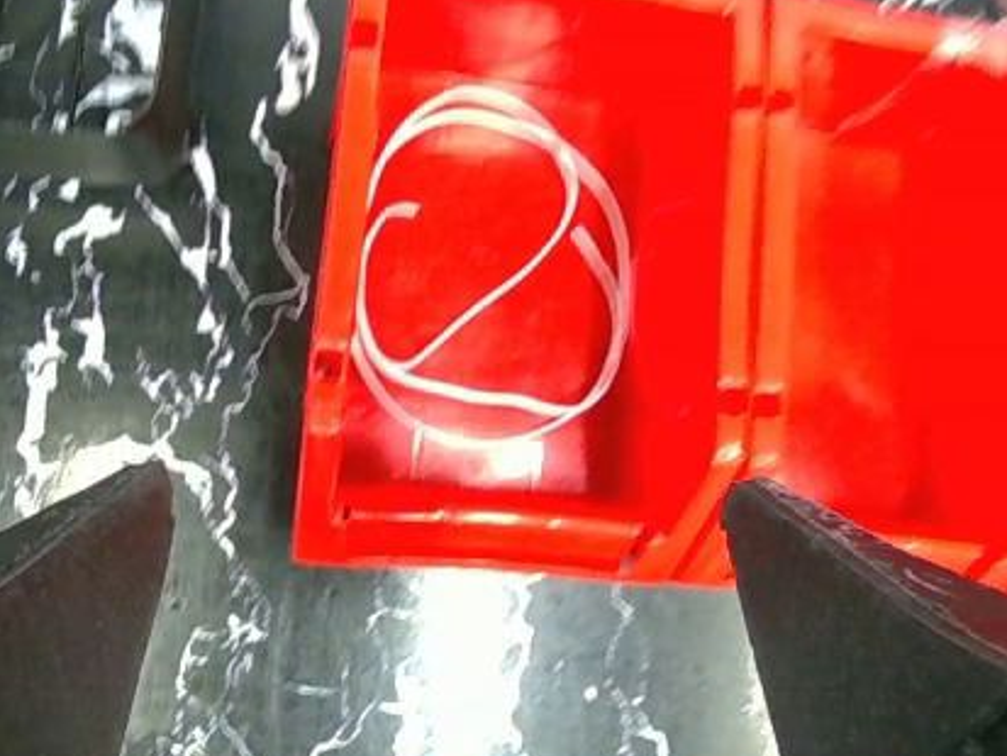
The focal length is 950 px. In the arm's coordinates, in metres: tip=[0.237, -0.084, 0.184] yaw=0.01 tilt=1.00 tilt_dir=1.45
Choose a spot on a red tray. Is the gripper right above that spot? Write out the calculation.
Red tray: pixel (640, 64)
Where the gripper would land: (366, 490)
Gap right in the picture ~ 0.085 m
Gap up in the picture ~ 0.138 m
Picture right, in the arm's axes = (cos(yaw), sin(yaw)) = (cos(0.01), sin(0.01)) = (1.000, 0.010)
Picture up, in the arm's axes = (-sin(yaw), cos(yaw)) = (-0.010, 1.000)
Move = gap right * picture right + gap up * picture up = 0.085 * (1.000, 0.010) + 0.138 * (-0.010, 1.000) = (0.084, 0.139) m
Target = tip + move = (0.237, -0.084) + (0.084, 0.139) = (0.321, 0.055) m
Distance to move = sqrt(0.084**2 + 0.139**2) = 0.162 m
Lined up (within 0.02 m)? 0.162 >= 0.02, so no
